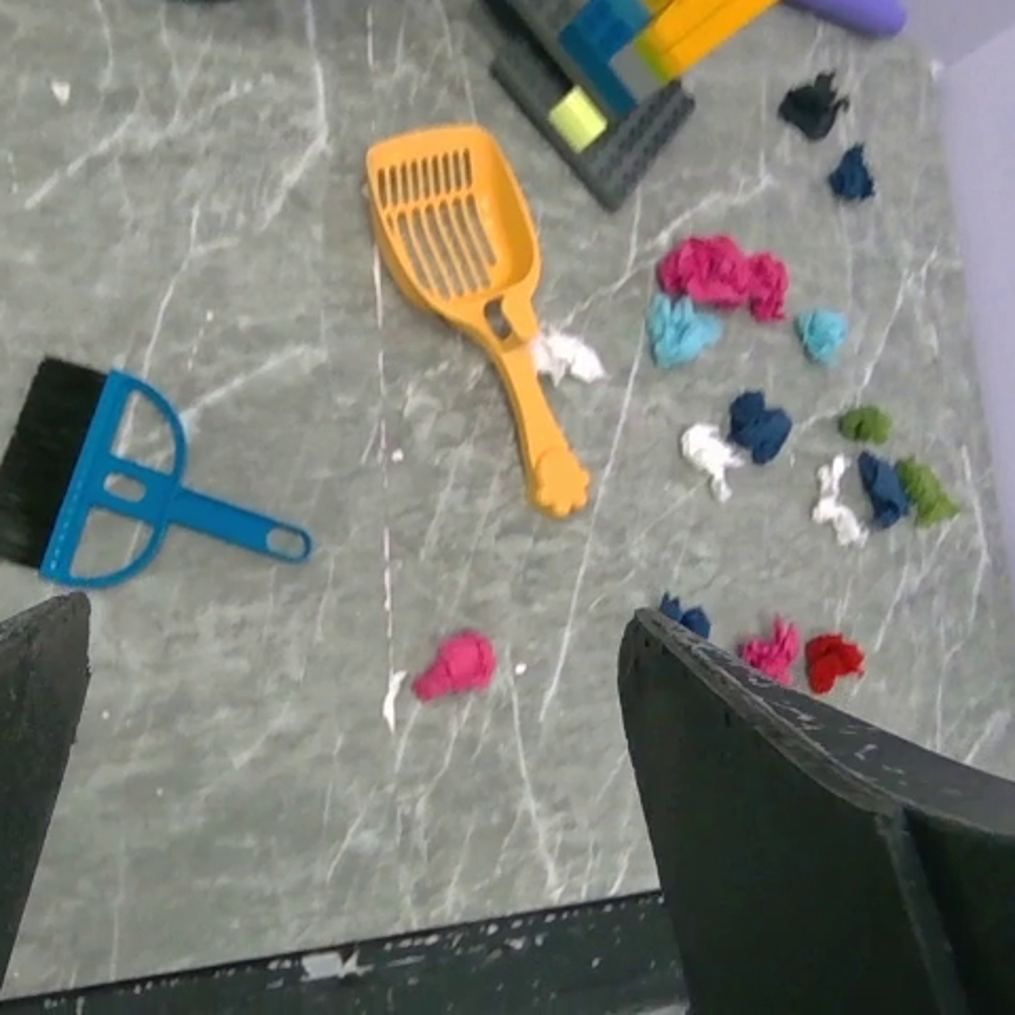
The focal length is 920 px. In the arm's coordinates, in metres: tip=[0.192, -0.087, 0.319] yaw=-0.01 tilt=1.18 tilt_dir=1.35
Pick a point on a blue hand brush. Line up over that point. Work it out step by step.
Blue hand brush: at (64, 476)
Where the gripper would land: (57, 689)
Offset right in the image ≈ -0.007 m
Offset up in the image ≈ 0.098 m
Image right, in the arm's axes = (cos(yaw), sin(yaw)) = (cos(-0.01), sin(-0.01)) = (1.000, -0.010)
Image up, in the arm's axes = (-sin(yaw), cos(yaw)) = (0.010, 1.000)
Move = offset right * image right + offset up * image up = -0.007 * (1.000, -0.010) + 0.098 * (0.010, 1.000) = (-0.006, 0.098) m
New position = tip + move = (0.192, -0.087) + (-0.006, 0.098) = (0.186, 0.011) m
Length of the move = sqrt((-0.006)^2 + 0.098^2) = 0.098 m
Lined up to begin with (within 0.02 m)? 0.098 >= 0.02, so no
